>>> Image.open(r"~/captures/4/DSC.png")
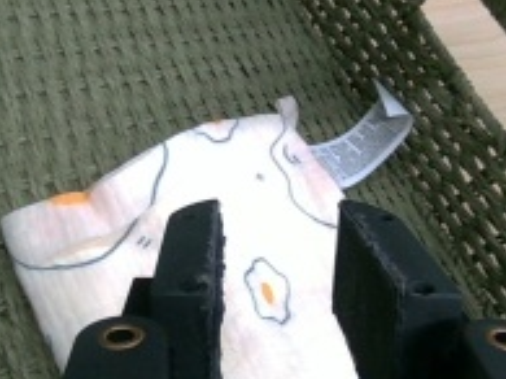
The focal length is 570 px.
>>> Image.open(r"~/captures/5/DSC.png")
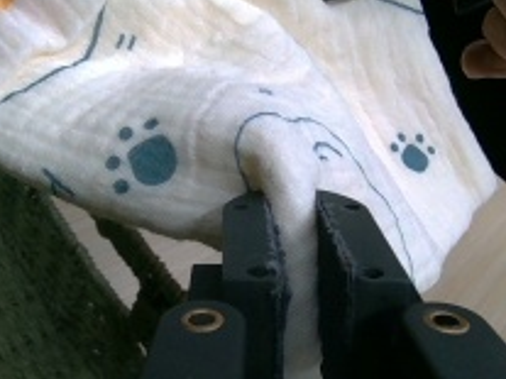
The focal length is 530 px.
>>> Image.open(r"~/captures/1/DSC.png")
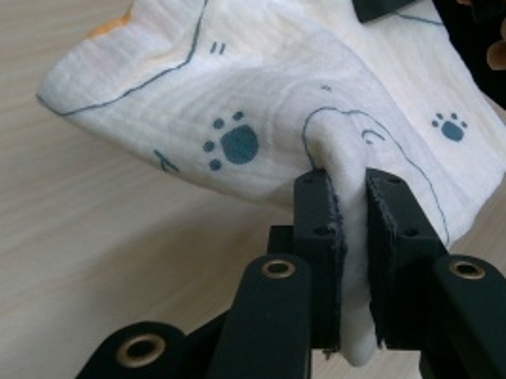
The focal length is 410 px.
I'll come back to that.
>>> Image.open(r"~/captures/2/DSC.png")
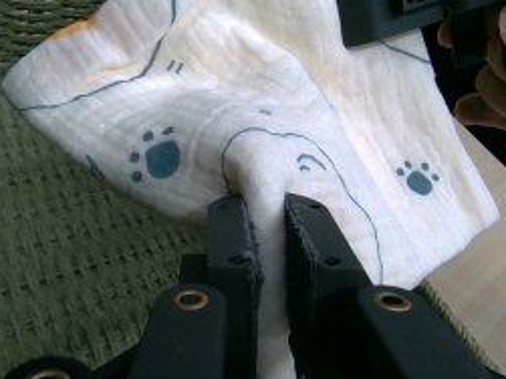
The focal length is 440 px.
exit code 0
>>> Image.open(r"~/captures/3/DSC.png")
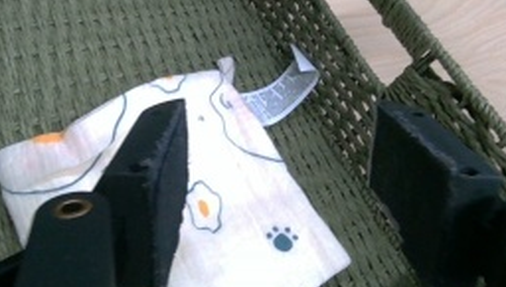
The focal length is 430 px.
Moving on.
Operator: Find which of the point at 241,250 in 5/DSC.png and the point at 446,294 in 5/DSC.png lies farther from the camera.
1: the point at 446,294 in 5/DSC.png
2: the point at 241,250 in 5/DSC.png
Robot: 1: the point at 446,294 in 5/DSC.png
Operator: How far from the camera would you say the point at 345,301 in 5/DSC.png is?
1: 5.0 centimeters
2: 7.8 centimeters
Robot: 2: 7.8 centimeters
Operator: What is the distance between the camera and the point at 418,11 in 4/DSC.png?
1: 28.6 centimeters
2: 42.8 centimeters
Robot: 1: 28.6 centimeters
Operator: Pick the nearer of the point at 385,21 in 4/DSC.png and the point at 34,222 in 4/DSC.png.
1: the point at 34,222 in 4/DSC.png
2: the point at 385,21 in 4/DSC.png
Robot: 1: the point at 34,222 in 4/DSC.png
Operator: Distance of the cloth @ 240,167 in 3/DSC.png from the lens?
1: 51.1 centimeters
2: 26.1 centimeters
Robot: 2: 26.1 centimeters
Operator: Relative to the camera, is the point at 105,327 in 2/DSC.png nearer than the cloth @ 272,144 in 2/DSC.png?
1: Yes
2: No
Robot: 2: No
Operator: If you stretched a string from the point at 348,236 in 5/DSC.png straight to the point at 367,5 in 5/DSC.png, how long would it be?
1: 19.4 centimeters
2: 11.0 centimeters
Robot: 2: 11.0 centimeters
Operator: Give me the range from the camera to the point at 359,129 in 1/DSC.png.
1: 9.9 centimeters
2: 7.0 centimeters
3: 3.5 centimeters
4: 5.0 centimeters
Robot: 1: 9.9 centimeters
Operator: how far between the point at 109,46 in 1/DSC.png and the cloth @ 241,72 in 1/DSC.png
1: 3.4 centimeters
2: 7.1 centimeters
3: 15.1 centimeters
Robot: 1: 3.4 centimeters
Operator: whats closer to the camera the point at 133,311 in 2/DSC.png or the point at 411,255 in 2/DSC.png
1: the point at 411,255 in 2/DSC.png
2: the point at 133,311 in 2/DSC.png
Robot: 1: the point at 411,255 in 2/DSC.png
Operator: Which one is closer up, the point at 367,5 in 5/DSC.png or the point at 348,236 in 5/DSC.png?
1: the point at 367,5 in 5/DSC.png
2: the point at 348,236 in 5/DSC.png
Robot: 2: the point at 348,236 in 5/DSC.png
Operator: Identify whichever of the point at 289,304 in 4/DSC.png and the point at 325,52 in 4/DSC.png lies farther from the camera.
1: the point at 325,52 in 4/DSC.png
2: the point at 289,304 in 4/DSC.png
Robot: 1: the point at 325,52 in 4/DSC.png
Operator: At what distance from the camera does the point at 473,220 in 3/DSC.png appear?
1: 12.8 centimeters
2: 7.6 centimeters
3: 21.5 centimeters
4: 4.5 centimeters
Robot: 2: 7.6 centimeters
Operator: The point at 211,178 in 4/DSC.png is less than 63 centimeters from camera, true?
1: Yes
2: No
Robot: 1: Yes
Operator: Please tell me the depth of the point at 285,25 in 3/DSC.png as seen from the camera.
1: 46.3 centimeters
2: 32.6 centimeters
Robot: 2: 32.6 centimeters
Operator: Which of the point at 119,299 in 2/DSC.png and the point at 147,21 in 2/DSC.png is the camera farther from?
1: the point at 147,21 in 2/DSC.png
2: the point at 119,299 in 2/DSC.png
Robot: 2: the point at 119,299 in 2/DSC.png
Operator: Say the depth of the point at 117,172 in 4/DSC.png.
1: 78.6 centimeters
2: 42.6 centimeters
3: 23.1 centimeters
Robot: 3: 23.1 centimeters
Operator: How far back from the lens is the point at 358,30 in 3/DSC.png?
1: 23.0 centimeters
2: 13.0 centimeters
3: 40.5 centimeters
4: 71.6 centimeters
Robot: 3: 40.5 centimeters
